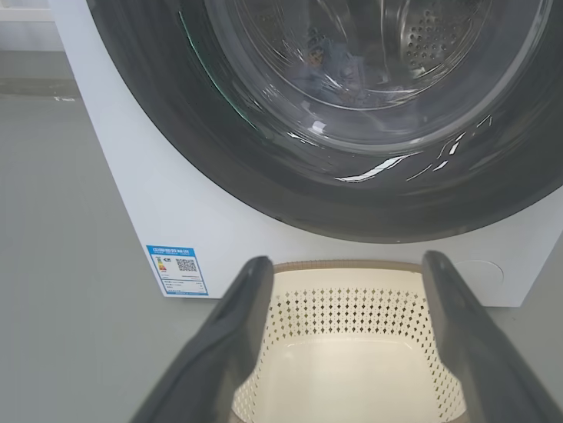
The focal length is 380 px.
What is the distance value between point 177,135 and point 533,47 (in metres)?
0.35

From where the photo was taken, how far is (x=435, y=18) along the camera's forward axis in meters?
0.34

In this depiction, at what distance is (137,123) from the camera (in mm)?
427

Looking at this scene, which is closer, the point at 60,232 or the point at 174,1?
the point at 174,1

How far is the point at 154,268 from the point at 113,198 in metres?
0.31

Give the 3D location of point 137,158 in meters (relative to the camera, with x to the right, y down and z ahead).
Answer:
(-0.159, -0.060, 0.457)

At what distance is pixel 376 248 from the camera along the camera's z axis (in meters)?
0.49

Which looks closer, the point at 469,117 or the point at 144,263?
the point at 469,117

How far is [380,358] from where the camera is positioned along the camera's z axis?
1.718 ft

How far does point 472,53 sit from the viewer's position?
33.8 cm

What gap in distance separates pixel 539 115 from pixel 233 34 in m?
0.30

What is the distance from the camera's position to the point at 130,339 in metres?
0.60

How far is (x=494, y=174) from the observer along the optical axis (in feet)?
1.14

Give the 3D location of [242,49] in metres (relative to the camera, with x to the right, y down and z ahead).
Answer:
(-0.038, -0.160, 0.378)

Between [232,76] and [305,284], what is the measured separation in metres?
0.28

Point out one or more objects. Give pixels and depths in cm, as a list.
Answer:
- washing machine door (173, 105): 37.4 cm
- white washing machine (120, 183): 48.7 cm

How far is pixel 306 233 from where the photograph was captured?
19.41 inches
